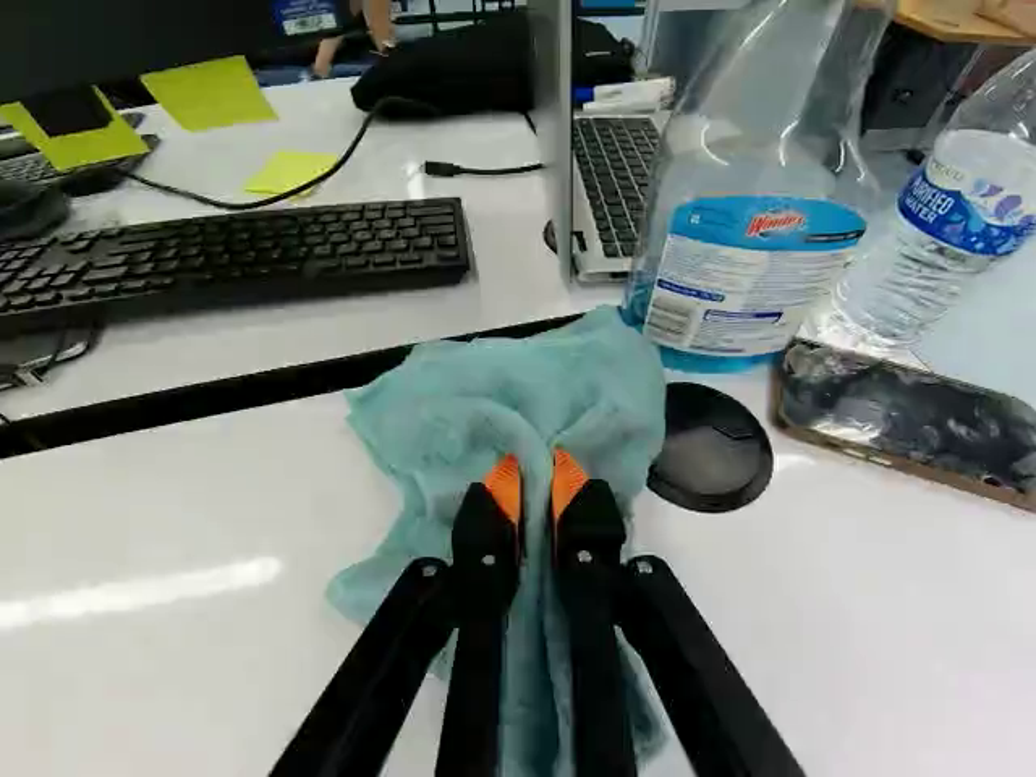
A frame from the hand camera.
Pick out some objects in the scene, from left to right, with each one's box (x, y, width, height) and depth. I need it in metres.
- black keyboard: [0, 199, 473, 134]; 0.287 m
- yellow sticky note: [141, 57, 136, 74]; 0.291 m
- yellow sticky note: [246, 151, 92, 46]; 0.428 m
- black fabric bag: [353, 11, 278, 107]; 0.473 m
- black cable: [422, 160, 122, 18]; 0.419 m
- silver laptop: [529, 0, 130, 282]; 0.393 m
- black keyboard: [573, 117, 86, 140]; 0.404 m
- plastic water bottle: [623, 0, 269, 371]; 0.173 m
- black round cap: [648, 382, 126, 131]; 0.233 m
- black smartphone: [774, 340, 262, 172]; 0.227 m

